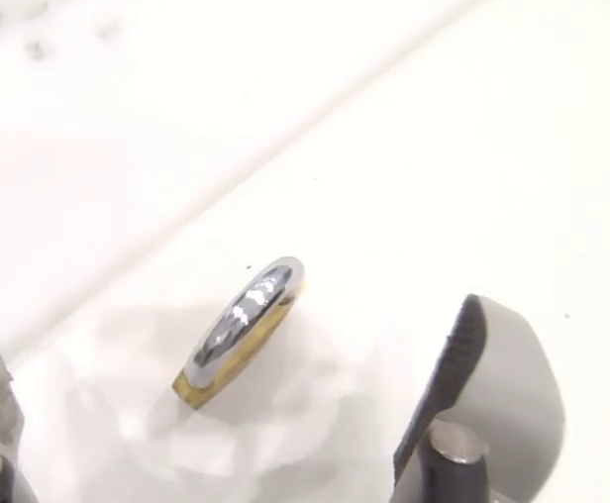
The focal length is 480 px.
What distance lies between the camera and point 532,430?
3.08 inches

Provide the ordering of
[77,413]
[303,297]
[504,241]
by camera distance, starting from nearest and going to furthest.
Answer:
1. [77,413]
2. [303,297]
3. [504,241]

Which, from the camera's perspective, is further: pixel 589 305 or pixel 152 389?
pixel 589 305

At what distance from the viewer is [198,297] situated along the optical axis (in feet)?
0.517

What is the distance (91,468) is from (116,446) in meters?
0.010

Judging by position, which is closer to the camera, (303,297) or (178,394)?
(178,394)

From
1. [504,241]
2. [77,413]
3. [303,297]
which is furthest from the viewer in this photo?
[504,241]

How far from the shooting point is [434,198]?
186 mm

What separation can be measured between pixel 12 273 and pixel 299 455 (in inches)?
4.47

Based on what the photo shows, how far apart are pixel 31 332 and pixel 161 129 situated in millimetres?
86

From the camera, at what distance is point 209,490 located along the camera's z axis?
0.138 metres

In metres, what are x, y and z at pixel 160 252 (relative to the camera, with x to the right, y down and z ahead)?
(-0.050, 0.000, 0.160)

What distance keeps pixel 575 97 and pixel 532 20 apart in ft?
0.127

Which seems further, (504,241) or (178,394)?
(504,241)

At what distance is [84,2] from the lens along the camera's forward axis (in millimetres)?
188

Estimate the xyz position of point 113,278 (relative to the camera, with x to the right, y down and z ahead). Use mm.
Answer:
(-65, 8, 154)

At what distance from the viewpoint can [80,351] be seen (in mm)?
145

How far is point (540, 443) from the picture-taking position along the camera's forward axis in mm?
78

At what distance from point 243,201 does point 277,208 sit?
0.013 m

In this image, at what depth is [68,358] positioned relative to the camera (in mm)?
144

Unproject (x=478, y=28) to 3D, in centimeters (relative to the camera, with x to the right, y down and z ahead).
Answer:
(6.9, -9.0, 21.7)

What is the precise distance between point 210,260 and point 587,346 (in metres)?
0.135

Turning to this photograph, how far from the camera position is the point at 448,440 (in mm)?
73
